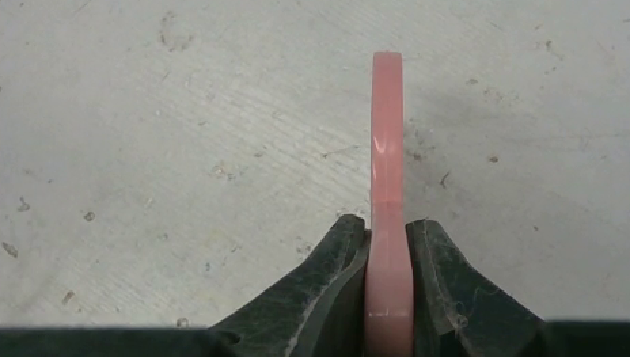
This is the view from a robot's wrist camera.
What distance is the spot at (44, 33) from the camera at?
A: 361 mm
B: 535 mm
C: 244 mm
A

Find the depth of the spot at (470, 117).
A: 315 mm
B: 649 mm
C: 1334 mm
A

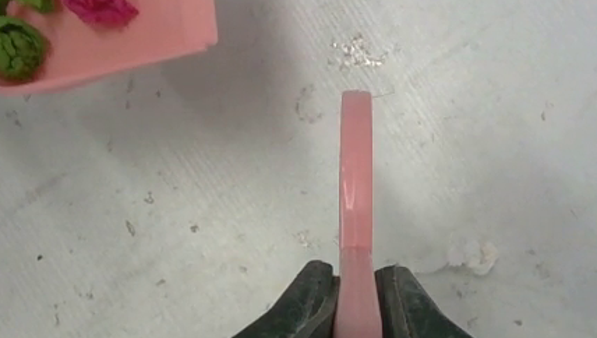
What distance is the spot at (417, 42) from the camera at?
A: 181 mm
B: 394 mm
B

Find the depth of the spot at (110, 131).
A: 432 mm
B: 208 mm
A

